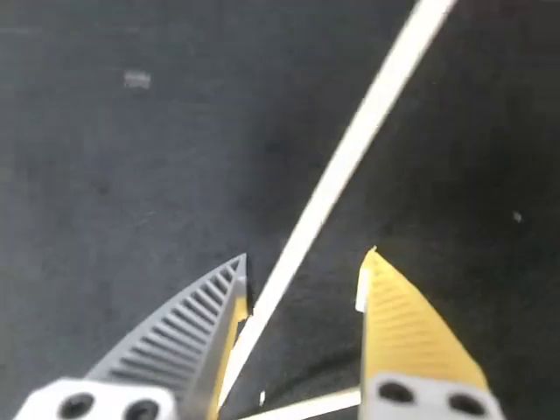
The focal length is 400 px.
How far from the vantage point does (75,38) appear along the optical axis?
11.3 centimetres

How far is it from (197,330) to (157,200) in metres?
0.051

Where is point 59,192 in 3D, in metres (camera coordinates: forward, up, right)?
(0.131, 0.004, -0.069)

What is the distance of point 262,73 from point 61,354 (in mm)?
132

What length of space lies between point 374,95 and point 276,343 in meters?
0.097

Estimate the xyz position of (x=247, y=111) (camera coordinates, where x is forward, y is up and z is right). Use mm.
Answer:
(120, 28, -7)

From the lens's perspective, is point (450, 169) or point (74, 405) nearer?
point (74, 405)

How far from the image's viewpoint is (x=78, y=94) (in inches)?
4.69

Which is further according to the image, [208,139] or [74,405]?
[208,139]

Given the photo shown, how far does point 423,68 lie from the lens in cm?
11.5

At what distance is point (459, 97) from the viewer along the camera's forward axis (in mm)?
118

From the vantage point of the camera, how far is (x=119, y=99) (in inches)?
4.70

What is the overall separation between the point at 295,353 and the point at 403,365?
77mm

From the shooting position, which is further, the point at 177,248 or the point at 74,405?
the point at 177,248

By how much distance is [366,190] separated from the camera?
129 millimetres

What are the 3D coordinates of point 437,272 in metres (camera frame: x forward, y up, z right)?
(0.141, -0.024, 0.059)

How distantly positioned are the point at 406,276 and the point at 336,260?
2.6cm

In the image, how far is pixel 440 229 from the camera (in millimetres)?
134

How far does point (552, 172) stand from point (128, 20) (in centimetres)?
13.6

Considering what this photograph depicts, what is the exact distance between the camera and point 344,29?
112mm

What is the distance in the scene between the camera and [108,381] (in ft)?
0.259
